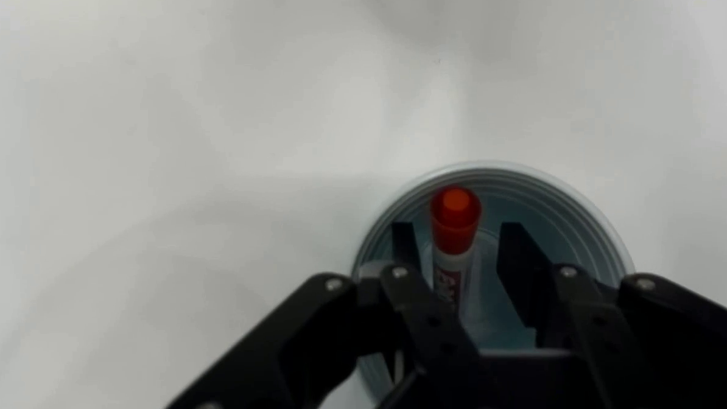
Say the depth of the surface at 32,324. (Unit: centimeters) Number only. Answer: 28.5
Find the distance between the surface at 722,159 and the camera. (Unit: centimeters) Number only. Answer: 25.6
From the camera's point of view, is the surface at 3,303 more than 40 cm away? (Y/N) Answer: N.
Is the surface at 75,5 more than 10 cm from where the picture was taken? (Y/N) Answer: Y.
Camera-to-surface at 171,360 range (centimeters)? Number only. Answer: 27.9
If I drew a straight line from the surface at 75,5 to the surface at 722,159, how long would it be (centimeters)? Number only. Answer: 40.3
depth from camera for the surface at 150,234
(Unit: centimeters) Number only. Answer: 27.9
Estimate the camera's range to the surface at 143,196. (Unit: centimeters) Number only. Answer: 28.0
